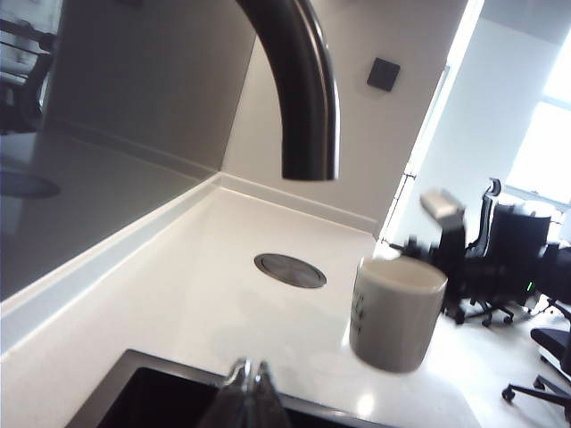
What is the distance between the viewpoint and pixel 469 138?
13.869ft

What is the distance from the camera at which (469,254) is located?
18.85 inches

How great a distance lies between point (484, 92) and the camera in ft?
13.49

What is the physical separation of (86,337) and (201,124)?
2.018 ft

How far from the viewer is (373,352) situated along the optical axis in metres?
0.39

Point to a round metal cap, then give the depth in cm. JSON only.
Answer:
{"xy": [291, 269], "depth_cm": 89.8}

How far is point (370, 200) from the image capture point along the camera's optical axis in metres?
1.43

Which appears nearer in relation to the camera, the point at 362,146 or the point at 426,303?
the point at 426,303

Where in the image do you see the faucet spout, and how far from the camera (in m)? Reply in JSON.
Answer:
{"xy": [303, 88], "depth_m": 0.146}

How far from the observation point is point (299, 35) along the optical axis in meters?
0.14

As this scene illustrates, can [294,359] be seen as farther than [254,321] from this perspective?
No

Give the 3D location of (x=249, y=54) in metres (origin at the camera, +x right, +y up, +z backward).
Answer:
(-0.140, 0.512, -1.295)

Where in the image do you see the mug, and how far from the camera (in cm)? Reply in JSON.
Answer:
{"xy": [395, 313], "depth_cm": 37.5}

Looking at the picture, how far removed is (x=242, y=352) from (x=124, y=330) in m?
0.15

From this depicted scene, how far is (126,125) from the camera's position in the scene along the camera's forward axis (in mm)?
594

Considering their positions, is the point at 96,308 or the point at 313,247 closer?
the point at 96,308

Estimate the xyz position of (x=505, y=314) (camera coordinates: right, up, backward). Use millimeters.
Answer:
(1947, -911, -3736)

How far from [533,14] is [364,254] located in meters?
4.03

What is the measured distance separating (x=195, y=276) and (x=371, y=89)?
2.989 feet

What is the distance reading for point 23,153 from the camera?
39.5 centimetres
